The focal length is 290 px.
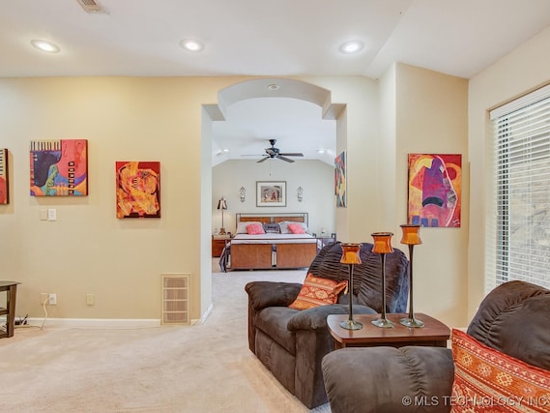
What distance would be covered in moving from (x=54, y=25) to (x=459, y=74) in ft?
11.1

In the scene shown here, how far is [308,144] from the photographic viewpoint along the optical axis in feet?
21.0

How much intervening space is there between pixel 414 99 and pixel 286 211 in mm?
5349

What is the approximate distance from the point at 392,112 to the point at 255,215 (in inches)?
214

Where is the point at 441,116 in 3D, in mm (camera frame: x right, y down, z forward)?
(1531, -829, 2710)

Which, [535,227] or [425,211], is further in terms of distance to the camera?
[425,211]

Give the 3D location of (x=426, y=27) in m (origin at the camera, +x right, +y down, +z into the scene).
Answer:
(1.11, -1.31, 2.15)

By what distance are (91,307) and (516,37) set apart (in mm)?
4399

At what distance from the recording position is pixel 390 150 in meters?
2.77

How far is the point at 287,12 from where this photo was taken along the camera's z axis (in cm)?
203

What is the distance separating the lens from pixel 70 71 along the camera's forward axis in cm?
289

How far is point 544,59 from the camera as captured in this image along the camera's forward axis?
1.98 metres

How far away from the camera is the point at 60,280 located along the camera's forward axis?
303 centimetres

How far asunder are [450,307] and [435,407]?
6.33 feet

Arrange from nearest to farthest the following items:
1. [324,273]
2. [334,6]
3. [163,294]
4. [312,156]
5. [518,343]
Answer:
1. [518,343]
2. [334,6]
3. [324,273]
4. [163,294]
5. [312,156]

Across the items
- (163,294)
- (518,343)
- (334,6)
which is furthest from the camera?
(163,294)

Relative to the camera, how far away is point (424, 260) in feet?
8.76

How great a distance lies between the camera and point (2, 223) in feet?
9.86

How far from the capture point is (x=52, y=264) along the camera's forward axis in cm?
303

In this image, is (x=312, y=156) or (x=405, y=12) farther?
(x=312, y=156)

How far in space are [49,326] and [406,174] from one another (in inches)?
153

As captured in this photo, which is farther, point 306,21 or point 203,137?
point 203,137

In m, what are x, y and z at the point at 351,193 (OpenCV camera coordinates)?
(0.80, -0.13, 3.06)
